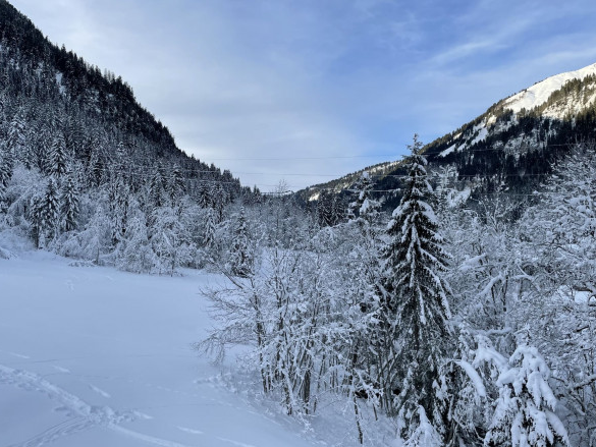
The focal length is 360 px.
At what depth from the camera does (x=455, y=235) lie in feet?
69.9

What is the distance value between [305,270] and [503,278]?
32.2 feet

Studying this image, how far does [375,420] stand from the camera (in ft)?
62.9

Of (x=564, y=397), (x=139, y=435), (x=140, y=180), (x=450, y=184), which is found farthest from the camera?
(x=140, y=180)

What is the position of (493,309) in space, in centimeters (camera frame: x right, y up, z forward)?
(1035, -454, 1929)

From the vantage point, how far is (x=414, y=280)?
51.0ft

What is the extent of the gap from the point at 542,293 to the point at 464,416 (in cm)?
565

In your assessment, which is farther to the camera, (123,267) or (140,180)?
(140,180)

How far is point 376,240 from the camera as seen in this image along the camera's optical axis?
2067 centimetres

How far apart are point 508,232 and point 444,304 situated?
8.99m

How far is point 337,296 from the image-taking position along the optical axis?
637 inches

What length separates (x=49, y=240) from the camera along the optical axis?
4651cm

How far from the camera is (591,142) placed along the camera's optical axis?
59.8 ft

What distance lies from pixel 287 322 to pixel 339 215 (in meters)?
49.8

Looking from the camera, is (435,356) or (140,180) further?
(140,180)

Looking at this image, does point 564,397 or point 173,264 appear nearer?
point 564,397

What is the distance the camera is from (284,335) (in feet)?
47.5

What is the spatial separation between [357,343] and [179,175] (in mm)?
64911

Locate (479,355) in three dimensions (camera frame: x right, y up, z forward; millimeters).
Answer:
(4740, -3467, 9526)

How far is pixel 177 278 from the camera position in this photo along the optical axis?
150 feet

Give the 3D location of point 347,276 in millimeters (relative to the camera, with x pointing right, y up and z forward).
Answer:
(2653, -2826, 19149)

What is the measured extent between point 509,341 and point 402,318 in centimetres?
538

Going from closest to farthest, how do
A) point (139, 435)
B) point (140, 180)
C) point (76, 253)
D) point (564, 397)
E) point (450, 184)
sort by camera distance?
point (139, 435) → point (564, 397) → point (450, 184) → point (76, 253) → point (140, 180)
